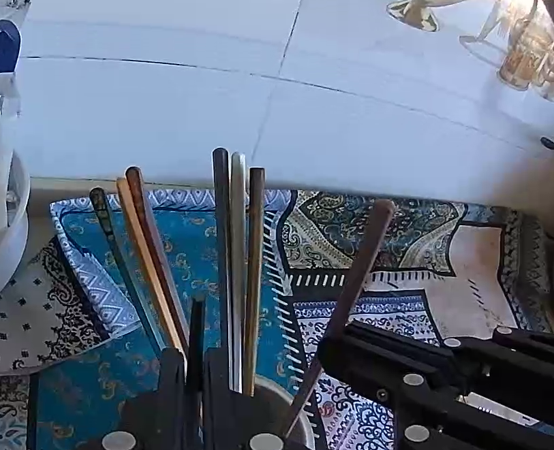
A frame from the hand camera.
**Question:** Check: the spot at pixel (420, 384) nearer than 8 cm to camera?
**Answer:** no

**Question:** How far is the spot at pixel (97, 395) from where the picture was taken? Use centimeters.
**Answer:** 27.4 cm

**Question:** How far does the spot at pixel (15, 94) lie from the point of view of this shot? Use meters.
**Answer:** 0.202 m

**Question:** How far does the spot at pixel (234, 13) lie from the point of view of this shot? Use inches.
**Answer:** 11.1 in

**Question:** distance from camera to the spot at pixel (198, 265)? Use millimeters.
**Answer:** 389 mm

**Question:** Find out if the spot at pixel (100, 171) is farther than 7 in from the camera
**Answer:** yes

